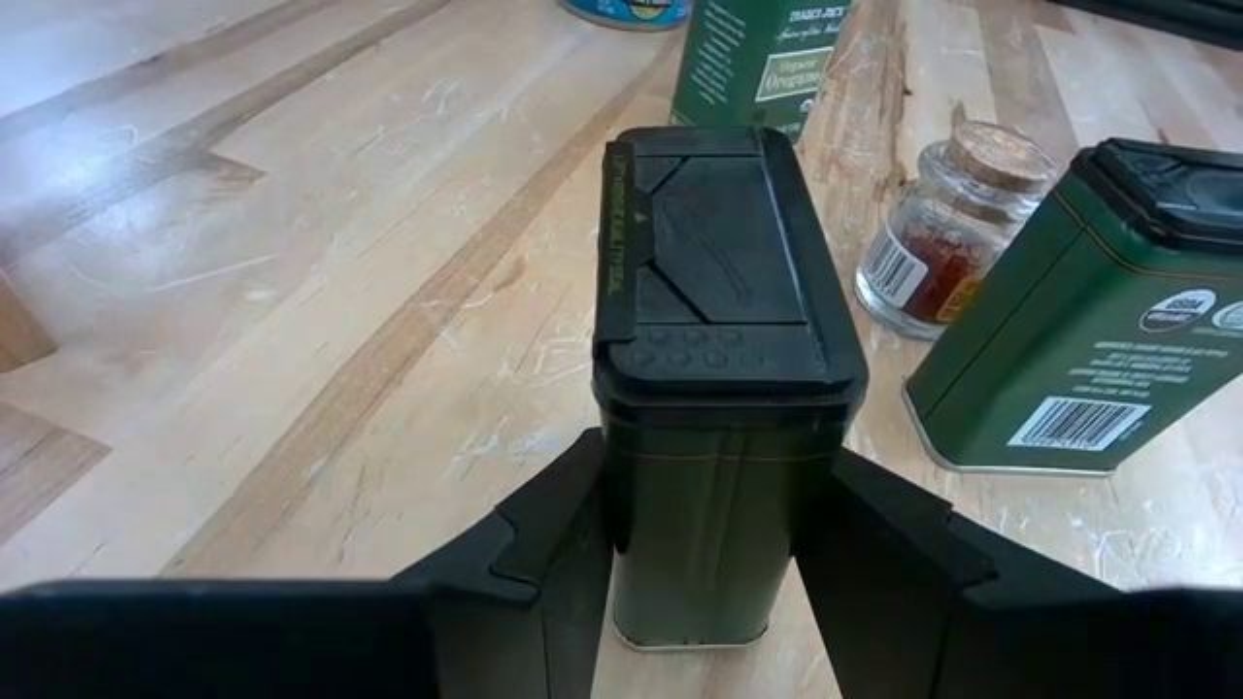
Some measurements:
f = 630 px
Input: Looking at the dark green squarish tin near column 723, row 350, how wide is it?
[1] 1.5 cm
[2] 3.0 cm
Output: 2
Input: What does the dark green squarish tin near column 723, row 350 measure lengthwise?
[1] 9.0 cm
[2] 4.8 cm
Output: 1
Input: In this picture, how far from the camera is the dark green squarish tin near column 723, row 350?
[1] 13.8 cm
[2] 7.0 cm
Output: 2
